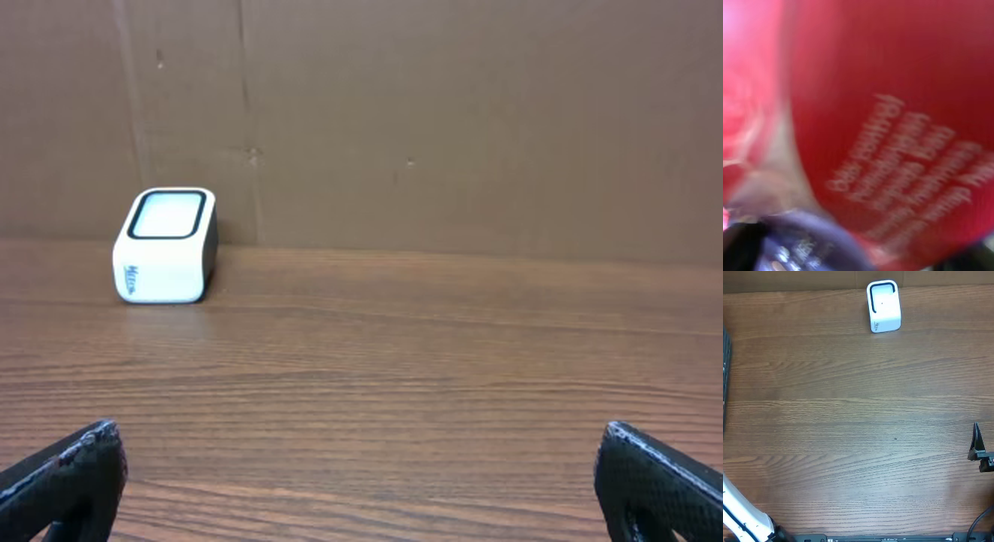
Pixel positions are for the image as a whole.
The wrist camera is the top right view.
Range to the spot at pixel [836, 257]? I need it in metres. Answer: Relative to the camera, the spot at pixel [836, 257] sits at a depth of 0.07 m.
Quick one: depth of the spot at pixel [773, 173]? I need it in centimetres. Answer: The depth of the spot at pixel [773, 173] is 6 cm.
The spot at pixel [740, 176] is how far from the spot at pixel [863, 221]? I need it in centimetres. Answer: The spot at pixel [863, 221] and the spot at pixel [740, 176] are 4 cm apart.
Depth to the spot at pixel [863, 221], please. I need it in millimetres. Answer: The spot at pixel [863, 221] lies at roughly 62 mm from the camera.
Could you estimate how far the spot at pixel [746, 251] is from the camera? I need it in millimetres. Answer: From the lens, the spot at pixel [746, 251] is about 66 mm away.
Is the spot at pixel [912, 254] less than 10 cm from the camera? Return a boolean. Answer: True
